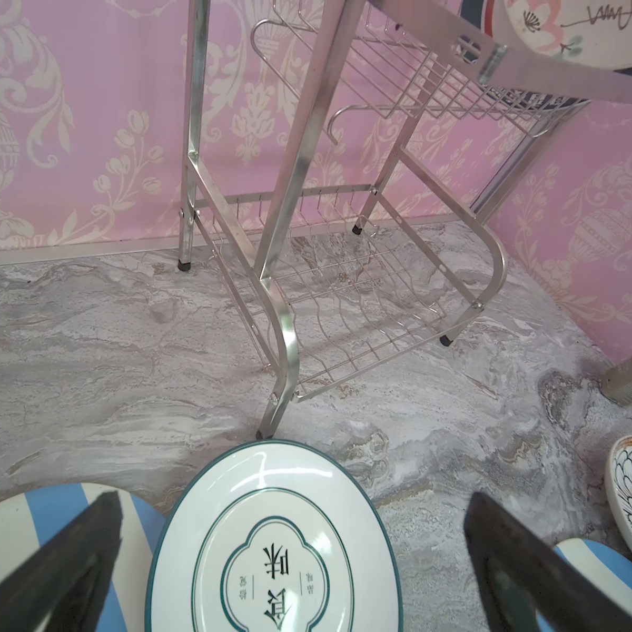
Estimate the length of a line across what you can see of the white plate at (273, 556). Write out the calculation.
Real size ≈ 19.3 cm
Opposite edges: (161, 535), (386, 535)
Size in pixels = 386 − 161 = 225 px
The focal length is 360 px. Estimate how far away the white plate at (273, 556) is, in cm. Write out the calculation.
Distance = focal length × real size ÷ size in pixels = 360 × 19.3 ÷ 225 = 30.9 cm
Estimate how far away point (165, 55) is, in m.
0.344
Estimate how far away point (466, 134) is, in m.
0.628
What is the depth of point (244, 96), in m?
0.406
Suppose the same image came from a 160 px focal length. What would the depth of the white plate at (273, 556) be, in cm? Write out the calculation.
Distance = focal length × real size ÷ size in pixels = 160 × 19.3 ÷ 225 = 13.7 cm
